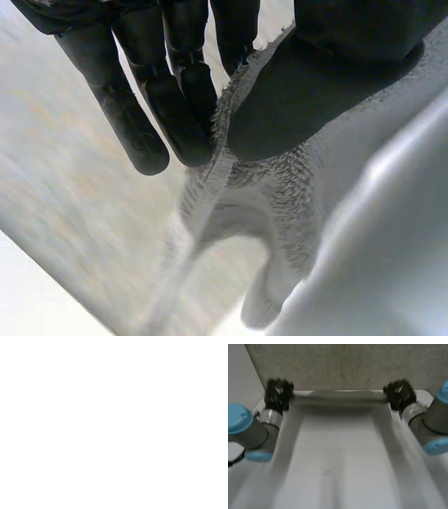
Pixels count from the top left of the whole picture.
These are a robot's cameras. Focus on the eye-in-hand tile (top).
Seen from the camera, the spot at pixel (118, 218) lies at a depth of 57.1 cm.
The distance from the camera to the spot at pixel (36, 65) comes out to 57.8 cm.
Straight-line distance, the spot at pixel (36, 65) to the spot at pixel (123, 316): 55.7 cm.
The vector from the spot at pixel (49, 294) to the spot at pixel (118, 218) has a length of 18.1 cm.
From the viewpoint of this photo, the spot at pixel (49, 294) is 50.9 cm away.
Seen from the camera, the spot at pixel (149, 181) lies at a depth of 57.9 cm.
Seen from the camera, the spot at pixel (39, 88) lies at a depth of 57.5 cm.
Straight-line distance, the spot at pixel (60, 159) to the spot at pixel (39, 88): 15.8 cm.
